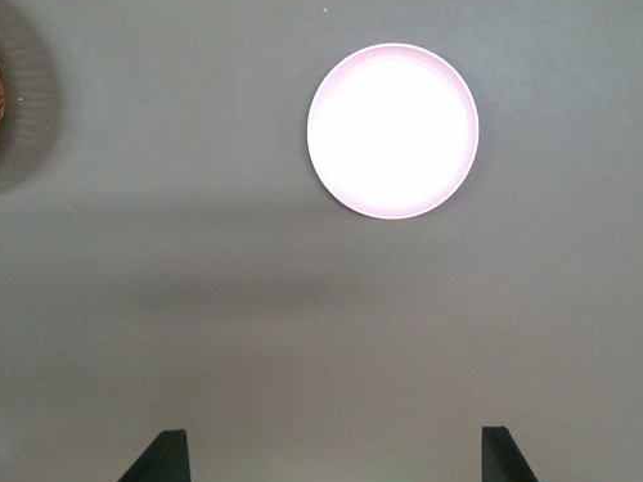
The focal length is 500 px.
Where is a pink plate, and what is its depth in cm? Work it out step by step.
Position in the image: (392, 117)
Endpoints: (392, 44), (392, 219)
Size in pixels = 219 - 44 = 175 px
Actual size: about 19.8 cm
Depth = focal length * actual size / size in pixels = 500 * 19.8 / 175 = 56.6 cm
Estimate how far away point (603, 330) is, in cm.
65.0
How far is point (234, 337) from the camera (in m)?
0.653
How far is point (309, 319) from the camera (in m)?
0.647
